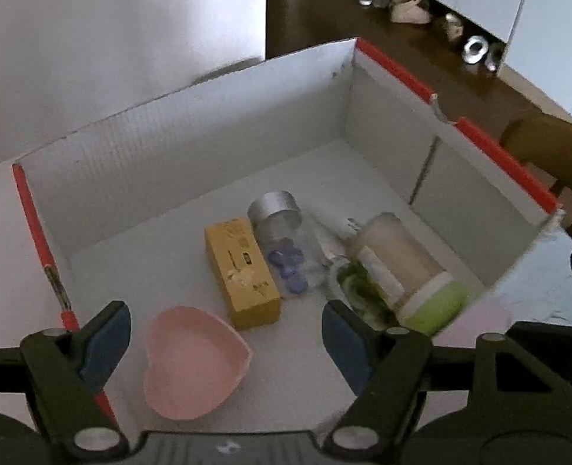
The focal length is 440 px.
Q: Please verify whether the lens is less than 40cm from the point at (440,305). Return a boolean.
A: True
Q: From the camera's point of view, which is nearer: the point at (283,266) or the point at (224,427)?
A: The point at (224,427).
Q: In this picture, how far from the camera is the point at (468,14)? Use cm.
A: 184.9cm.
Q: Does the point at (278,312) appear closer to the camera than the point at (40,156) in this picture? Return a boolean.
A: False
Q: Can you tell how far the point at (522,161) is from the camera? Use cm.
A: 49.2cm.
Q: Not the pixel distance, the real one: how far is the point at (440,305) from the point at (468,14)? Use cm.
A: 210.4cm.
